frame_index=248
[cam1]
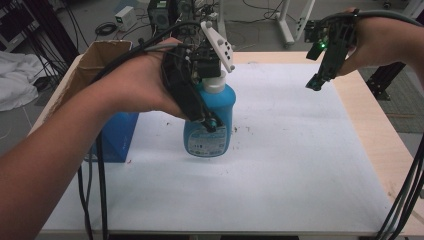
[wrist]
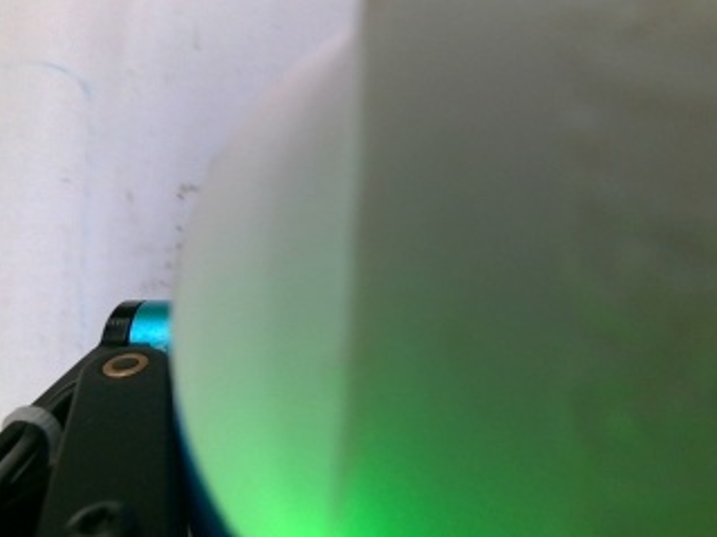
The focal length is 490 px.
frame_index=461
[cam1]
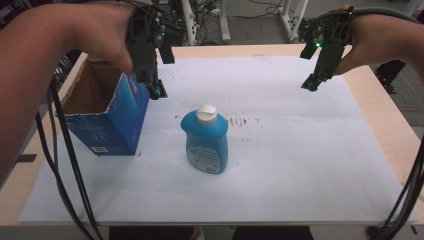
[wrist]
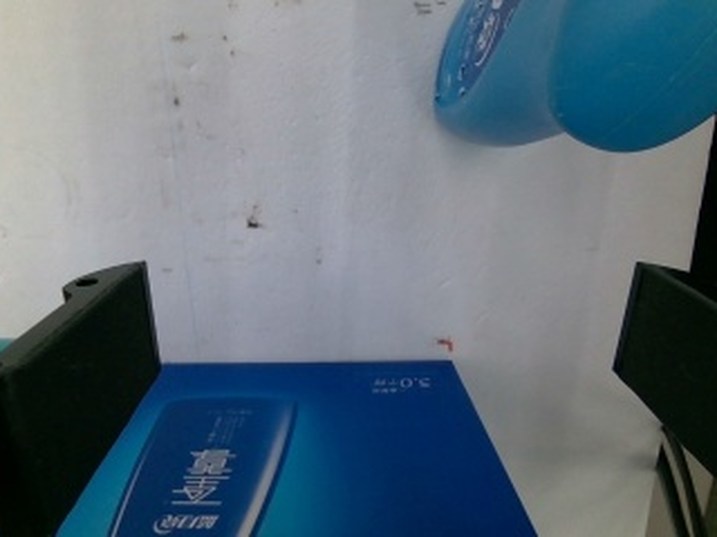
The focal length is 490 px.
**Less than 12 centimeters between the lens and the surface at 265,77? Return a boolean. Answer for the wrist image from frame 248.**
false

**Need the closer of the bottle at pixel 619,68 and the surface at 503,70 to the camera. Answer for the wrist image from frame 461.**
The bottle at pixel 619,68 is the nearer one.

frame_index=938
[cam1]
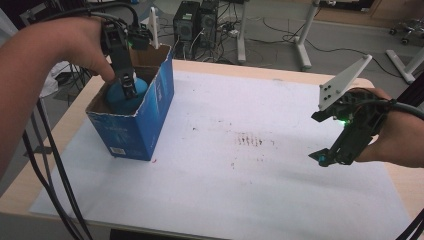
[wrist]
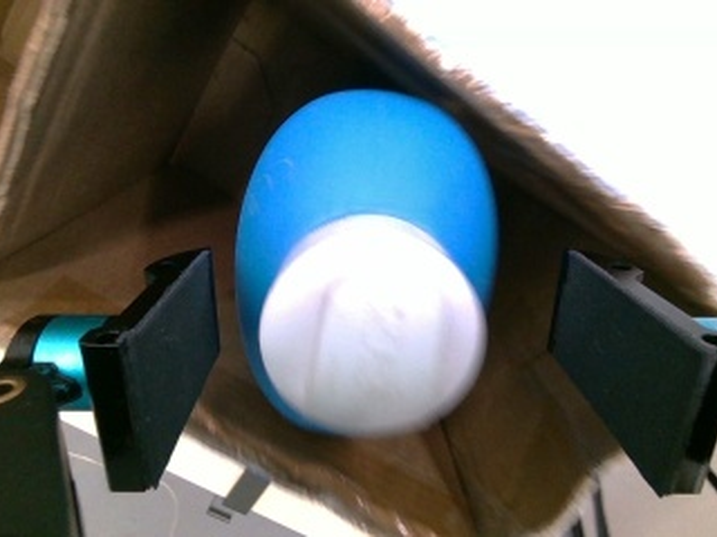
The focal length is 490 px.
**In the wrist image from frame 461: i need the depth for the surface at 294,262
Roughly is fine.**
Around 28 centimeters.

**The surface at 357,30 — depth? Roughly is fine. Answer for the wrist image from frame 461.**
About 25 centimeters from the camera.

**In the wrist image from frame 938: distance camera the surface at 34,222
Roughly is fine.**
The depth is 12 centimeters.

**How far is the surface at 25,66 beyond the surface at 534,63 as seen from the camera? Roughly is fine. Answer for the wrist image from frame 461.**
10 centimeters more distance.

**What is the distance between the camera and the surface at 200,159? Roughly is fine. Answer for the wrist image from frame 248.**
Around 28 centimeters.

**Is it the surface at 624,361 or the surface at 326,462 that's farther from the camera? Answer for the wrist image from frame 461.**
The surface at 326,462 is the more distant one.

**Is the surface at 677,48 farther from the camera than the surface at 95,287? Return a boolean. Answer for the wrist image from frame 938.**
true

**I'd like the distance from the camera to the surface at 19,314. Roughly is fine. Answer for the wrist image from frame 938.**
I'd estimate 10 centimeters.

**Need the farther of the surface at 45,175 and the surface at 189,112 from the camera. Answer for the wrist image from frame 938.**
Looks like the surface at 189,112.

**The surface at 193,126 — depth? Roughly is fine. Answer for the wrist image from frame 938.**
Roughly 24 centimeters.

